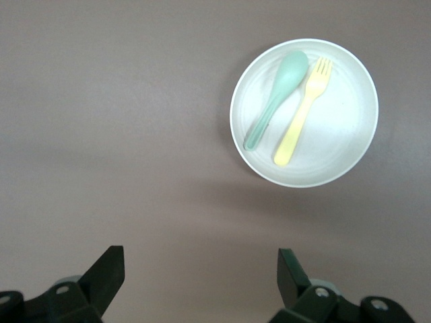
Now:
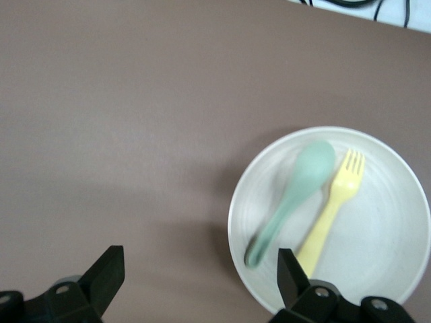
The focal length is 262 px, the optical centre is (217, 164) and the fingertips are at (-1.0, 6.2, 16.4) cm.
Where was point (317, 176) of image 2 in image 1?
[295, 79]
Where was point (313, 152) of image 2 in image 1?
[291, 60]
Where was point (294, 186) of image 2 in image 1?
[278, 87]
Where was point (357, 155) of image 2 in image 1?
[326, 60]
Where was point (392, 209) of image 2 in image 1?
[352, 101]
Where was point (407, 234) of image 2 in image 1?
[362, 119]
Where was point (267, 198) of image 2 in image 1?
[258, 98]
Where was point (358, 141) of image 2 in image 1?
[326, 49]
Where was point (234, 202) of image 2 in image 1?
[233, 102]
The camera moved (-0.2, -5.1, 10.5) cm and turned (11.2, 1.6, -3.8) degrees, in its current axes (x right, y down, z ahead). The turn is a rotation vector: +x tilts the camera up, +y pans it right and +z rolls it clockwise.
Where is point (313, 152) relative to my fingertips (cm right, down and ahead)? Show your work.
Match in image 1: (291, 60)
Lens distortion: small, but the shift is too small to rely on once the turn is undone
Depth: about 26.3 cm
Right of the camera = (x - centre x) * depth / focal length = (313 - 217) * 26.3 / 262 = 9.6 cm
Down from the camera = (y - centre y) * depth / focal length = (152 - 164) * 26.3 / 262 = -1.2 cm
From the fingertips = (right, down, depth) - fingertips = (9.6, -1.2, 26.3) - (-1.0, 6.2, 16.4) = (10.6, -7.4, 9.9) cm
Is that point where the fingertips would close? no
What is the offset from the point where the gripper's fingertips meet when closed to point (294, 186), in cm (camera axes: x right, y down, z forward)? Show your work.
Match in image 1: (278, 87)
Lens distortion: small
With the camera's turn undone = (278, 87) rotated by (-11.2, -1.6, 3.8) degrees = (271, 144)
Parallax in y = 144 - 186 = -42 px
Pixels from centre = 144 - 164 = -20 px
Depth = (focal length * move down - pixels from centre * move ahead) / parallax = (262 * (-5.1) - (-20) * 10.5) / (-42) = (-1336.2 - (-210)) / (-42) = -1126.2 / (-42) = 26.8 cm
Right of the camera = (x - centre x) * depth / focal length = (294 - 217) * 26.8 / 262 = 7.9 cm
Down from the camera = (y - centre y) * depth / focal length = (186 - 164) * 26.8 / 262 = 2.3 cm
From the fingertips = (right, down, depth) - fingertips = (7.9, 2.3, 26.8) - (-1.0, 6.2, 16.4) = (8.9, -3.9, 10.4) cm
Is that point where the fingertips would close? no
